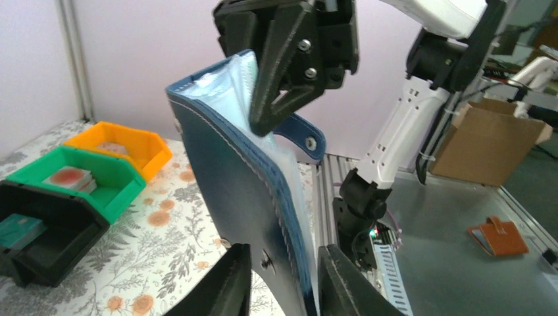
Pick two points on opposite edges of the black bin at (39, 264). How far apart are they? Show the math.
Real size ≈ 15.0 cm
Edges: (53, 286), (54, 191)
Size in pixels = sqrt((54 - 53)^2 + (286 - 191)^2) = 95 px
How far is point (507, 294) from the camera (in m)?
0.548
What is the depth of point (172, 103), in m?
0.110
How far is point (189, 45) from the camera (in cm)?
73.8
